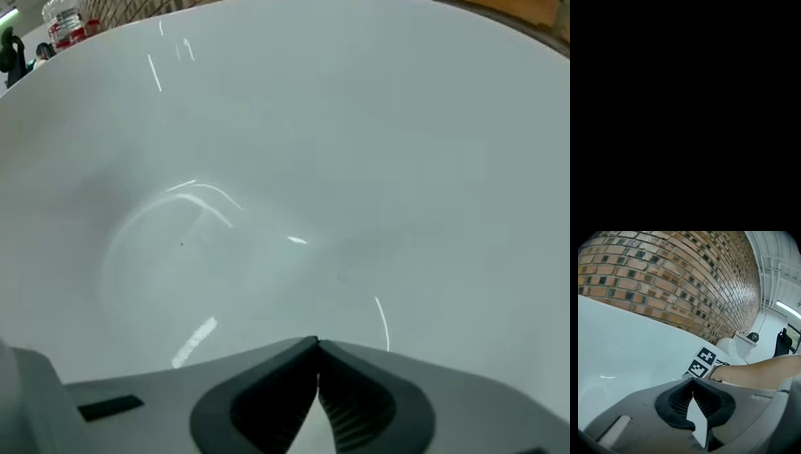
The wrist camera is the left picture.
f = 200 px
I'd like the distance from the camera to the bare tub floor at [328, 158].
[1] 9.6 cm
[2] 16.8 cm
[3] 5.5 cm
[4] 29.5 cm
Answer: [4] 29.5 cm
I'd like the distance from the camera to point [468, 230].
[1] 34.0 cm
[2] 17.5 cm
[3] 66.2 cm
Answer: [2] 17.5 cm
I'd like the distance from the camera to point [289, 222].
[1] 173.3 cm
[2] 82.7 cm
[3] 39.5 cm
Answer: [3] 39.5 cm
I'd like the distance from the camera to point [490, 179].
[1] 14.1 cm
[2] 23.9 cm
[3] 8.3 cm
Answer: [1] 14.1 cm
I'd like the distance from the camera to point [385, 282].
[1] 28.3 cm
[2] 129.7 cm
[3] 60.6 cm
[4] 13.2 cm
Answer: [1] 28.3 cm
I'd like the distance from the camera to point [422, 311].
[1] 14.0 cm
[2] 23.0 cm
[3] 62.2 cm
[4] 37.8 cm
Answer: [2] 23.0 cm
